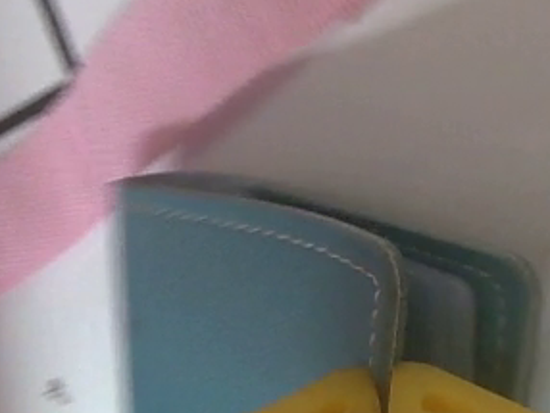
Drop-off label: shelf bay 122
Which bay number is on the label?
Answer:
Bay 122
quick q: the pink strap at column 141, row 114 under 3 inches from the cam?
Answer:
No.
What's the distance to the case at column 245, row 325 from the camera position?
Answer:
5.0 inches.
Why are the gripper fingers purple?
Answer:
They aren't purple; the gripper fingers are yellow.
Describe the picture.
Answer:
A close-up shows yellow gripper fingers at a stitched, folding blue-green item, with a pink fabric strip lying on a pale surface behind it.
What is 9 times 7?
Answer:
9 times 7 is 63.
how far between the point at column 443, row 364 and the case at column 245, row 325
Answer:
1.3 inches.
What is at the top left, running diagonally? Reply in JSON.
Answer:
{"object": "pink fabric strip"}
